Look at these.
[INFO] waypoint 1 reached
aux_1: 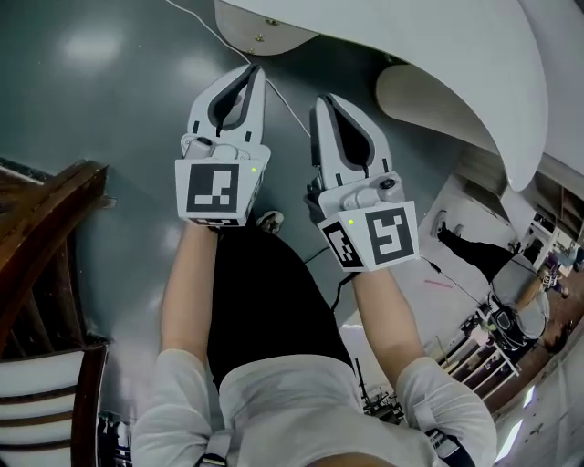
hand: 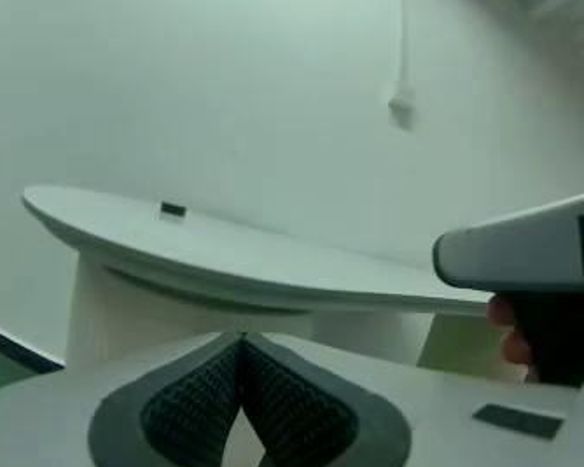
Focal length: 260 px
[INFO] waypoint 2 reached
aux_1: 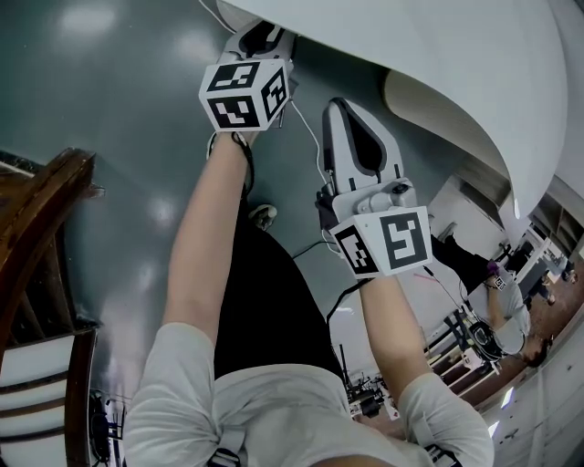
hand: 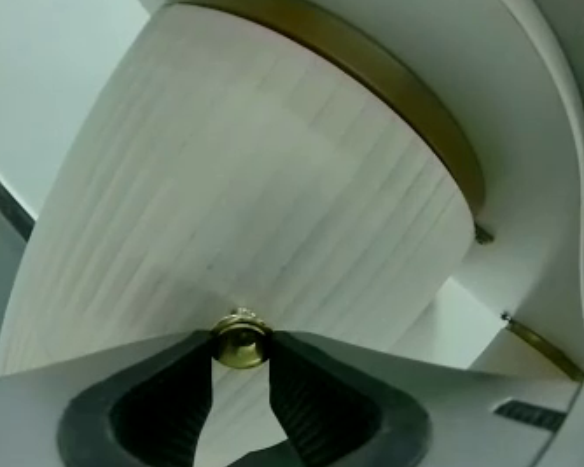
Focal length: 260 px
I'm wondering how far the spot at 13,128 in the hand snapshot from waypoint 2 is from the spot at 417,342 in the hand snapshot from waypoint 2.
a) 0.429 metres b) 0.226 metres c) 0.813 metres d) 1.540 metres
d
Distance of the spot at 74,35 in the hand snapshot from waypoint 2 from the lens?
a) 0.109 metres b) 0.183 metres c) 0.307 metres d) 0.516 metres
d
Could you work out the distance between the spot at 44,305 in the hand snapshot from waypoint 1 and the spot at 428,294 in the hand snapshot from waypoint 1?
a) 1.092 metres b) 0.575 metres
a
